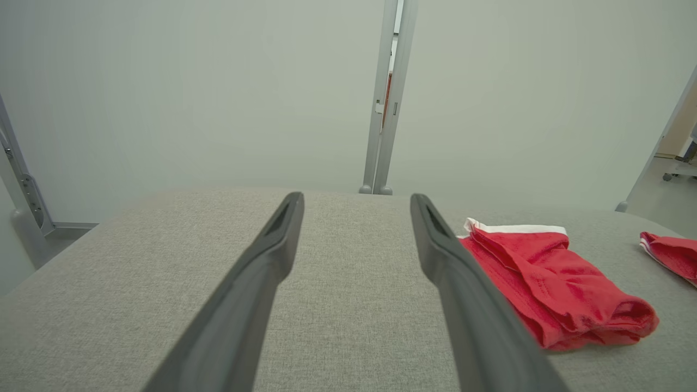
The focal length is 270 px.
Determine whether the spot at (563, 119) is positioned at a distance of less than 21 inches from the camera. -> No
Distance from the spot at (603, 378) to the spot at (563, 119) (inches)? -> 32.6 inches
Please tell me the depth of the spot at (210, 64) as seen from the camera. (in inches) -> 26.4 inches
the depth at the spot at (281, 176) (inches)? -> 32.1 inches
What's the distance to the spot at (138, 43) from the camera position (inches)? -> 25.0 inches
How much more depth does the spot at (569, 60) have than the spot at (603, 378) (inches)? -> 20.3 inches
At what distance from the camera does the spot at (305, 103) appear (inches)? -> 28.8 inches
